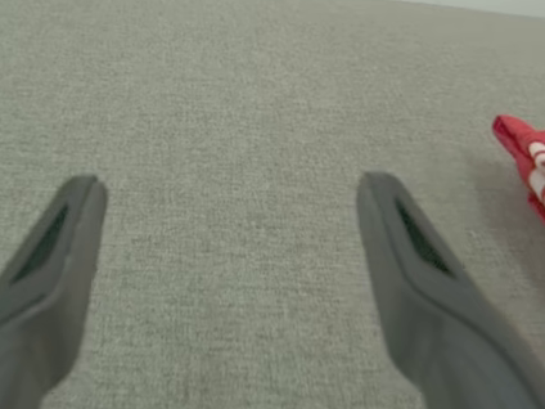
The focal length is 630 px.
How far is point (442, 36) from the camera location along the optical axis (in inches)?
15.74

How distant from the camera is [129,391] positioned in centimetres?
18.4

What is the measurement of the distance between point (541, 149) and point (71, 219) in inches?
7.92

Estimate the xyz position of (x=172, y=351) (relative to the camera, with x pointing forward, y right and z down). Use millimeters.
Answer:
(194, -30, 44)

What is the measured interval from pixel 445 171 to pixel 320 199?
0.203 feet

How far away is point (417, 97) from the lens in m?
0.322

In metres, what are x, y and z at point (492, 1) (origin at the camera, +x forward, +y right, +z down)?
(0.679, 0.237, -0.219)

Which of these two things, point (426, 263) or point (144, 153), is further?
point (144, 153)

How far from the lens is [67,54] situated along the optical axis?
306 mm

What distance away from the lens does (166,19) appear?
1.175 ft

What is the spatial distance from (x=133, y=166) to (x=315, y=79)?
0.388 ft

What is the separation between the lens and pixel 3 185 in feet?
0.753

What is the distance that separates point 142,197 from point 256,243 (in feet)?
0.155

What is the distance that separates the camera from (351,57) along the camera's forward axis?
13.74 inches

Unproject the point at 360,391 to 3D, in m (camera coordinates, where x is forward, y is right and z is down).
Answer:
(0.197, 0.026, 0.056)

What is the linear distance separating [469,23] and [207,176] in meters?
0.267

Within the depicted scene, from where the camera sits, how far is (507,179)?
11.02 inches

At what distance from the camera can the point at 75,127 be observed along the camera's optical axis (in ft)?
0.857

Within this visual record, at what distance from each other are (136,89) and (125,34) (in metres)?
0.062

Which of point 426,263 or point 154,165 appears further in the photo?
point 154,165
